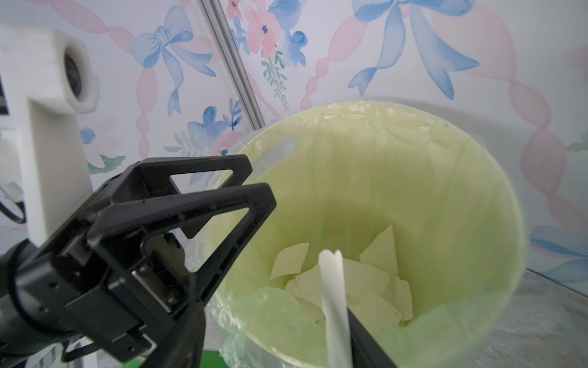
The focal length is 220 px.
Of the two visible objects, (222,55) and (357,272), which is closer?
(357,272)

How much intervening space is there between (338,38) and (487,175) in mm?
292

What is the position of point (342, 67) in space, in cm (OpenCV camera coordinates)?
(8.4, -19.1, 40.1)

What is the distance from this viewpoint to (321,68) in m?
0.429

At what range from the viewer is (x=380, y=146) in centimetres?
29.7

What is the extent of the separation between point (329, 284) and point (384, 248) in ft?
1.103

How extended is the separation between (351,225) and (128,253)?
0.339m

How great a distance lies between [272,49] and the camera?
474 millimetres

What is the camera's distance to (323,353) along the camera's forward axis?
13.8cm

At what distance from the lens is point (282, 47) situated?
1.494 ft

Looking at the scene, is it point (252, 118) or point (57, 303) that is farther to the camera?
point (252, 118)

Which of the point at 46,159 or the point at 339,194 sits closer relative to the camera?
the point at 46,159

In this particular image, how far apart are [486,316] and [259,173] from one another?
24.8cm

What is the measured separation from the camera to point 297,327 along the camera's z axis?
0.153 metres

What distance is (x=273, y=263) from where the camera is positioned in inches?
14.11

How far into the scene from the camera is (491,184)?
19.0cm

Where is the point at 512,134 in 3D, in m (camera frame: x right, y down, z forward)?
(0.277, -0.058, 0.311)

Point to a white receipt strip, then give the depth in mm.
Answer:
(335, 298), 88 mm
